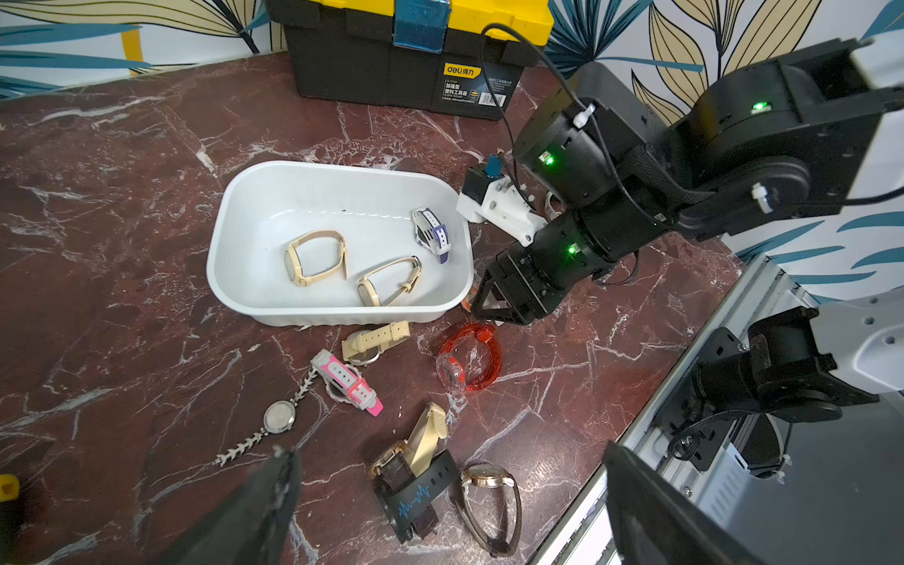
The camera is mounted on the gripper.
how far is the storage box near (337, 173) off the gripper centerline, left or right?
=> 12.6 cm left
In the tool frame, what's the up-or-down component of the offset to the storage box near (337, 173) from the tool axis?
=> 2.9 cm up
The storage box near (337, 173): how far in front of the fingers, along the direction the hand points?
=> around 30.5 cm
Tell me the sideways distance I'd have to cover to line up with the red translucent watch near (472, 357).
=> 2.5 cm right
Distance the end effector must still advance to draw even with the red translucent watch near (472, 357)?
=> around 22.6 cm
